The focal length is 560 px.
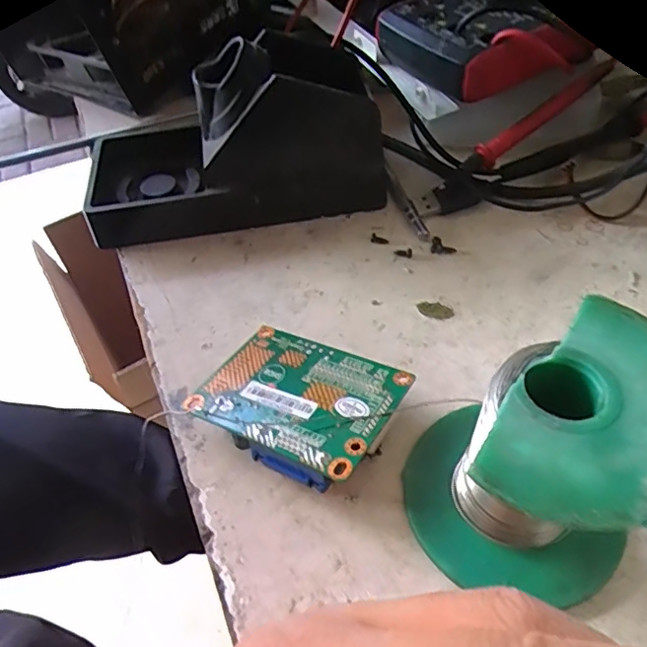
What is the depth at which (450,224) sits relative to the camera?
27.6 centimetres

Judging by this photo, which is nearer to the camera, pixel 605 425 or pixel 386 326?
pixel 605 425

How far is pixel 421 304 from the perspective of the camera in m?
0.244

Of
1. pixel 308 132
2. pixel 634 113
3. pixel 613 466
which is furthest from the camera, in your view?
pixel 634 113

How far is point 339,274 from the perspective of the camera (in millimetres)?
260

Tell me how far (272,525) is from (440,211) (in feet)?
0.560

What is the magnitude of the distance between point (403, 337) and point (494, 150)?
110 mm

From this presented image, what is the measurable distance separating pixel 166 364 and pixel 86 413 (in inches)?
10.95

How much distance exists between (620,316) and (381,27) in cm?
21.1

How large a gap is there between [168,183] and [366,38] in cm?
13.8

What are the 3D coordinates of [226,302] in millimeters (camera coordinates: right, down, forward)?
(-44, -10, 253)

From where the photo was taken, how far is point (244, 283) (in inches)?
10.18

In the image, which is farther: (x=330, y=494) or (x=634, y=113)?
(x=634, y=113)

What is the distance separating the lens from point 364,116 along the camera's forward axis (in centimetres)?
26.0

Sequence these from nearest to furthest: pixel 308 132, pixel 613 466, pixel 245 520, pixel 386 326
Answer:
pixel 613 466, pixel 245 520, pixel 386 326, pixel 308 132

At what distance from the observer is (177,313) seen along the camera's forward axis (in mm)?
250

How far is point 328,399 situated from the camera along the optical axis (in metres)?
0.198

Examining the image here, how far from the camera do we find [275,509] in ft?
0.623

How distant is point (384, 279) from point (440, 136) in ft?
0.349

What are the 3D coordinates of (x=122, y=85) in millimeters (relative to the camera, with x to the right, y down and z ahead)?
(-121, -144, 337)

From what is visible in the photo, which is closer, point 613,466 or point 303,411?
point 613,466

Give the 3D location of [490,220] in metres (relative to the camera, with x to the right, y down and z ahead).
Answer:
(0.083, -0.051, 0.276)

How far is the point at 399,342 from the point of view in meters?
0.233
